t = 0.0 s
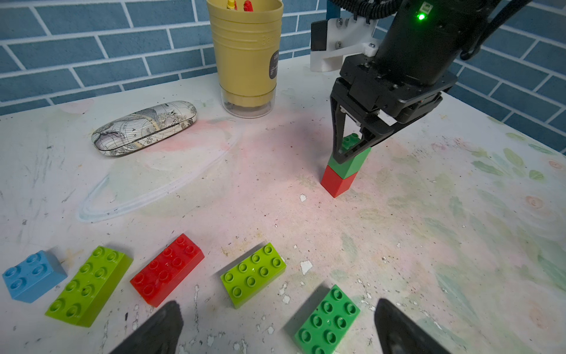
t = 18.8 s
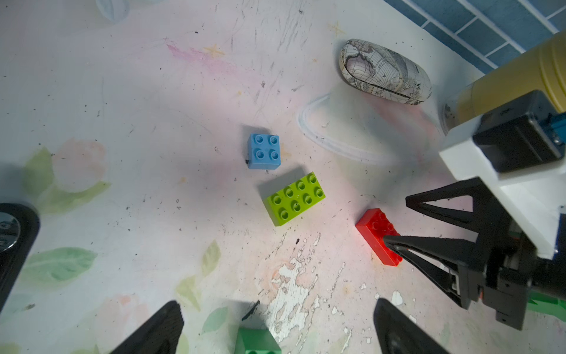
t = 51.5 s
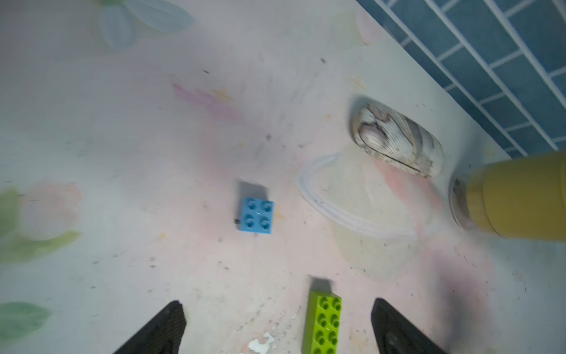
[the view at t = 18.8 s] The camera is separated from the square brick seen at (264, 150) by 8 in.
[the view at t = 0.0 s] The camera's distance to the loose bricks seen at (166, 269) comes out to 8 in.
